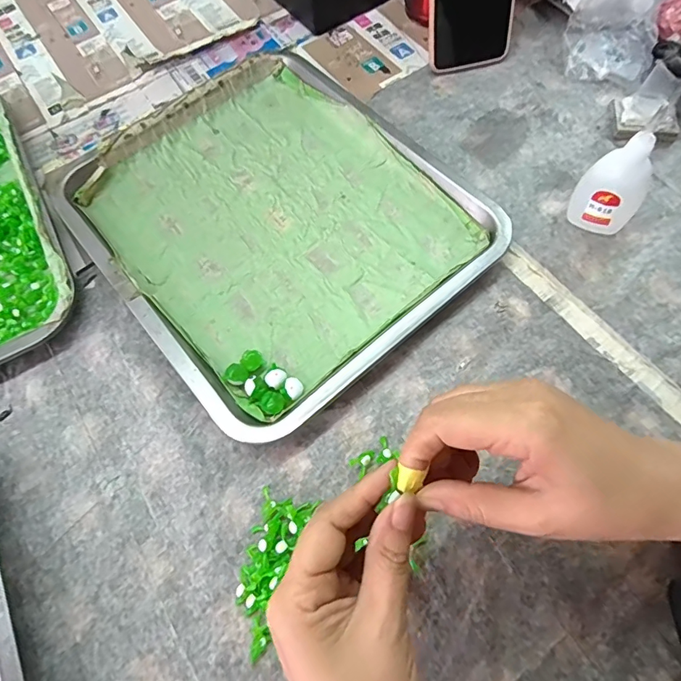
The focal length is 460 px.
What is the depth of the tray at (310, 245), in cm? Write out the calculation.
Edges: (212, 422), (501, 207)
Physical size ~ 29.2 cm
Apparent size = sqrt((501 - 212)**2 + (422 - 207)**2) = 360 px
Distance = focal length * physical size / apparent size = 460 * 29.2 / 360 = 37.3 cm
